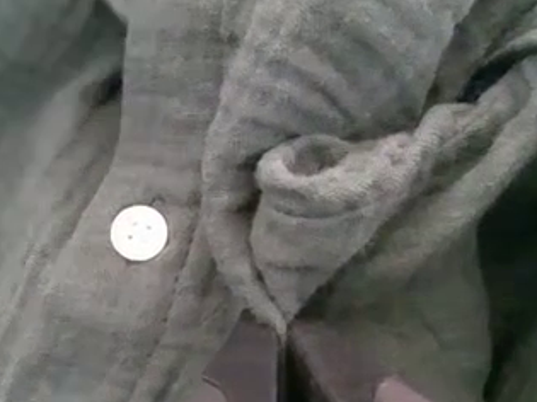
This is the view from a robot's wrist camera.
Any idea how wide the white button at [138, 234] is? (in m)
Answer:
0.012m.
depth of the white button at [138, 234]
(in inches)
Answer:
4.3in.
